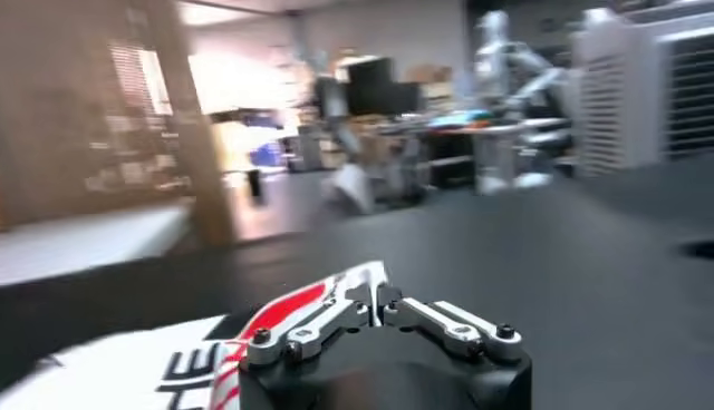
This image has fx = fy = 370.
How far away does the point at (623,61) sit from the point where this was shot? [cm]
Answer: 116.3 centimeters
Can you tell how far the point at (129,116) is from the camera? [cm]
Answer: 117.4 centimeters
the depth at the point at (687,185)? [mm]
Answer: 553 millimeters
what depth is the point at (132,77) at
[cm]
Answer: 115.3 centimeters
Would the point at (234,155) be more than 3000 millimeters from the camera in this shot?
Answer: yes
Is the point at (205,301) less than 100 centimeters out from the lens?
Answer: yes
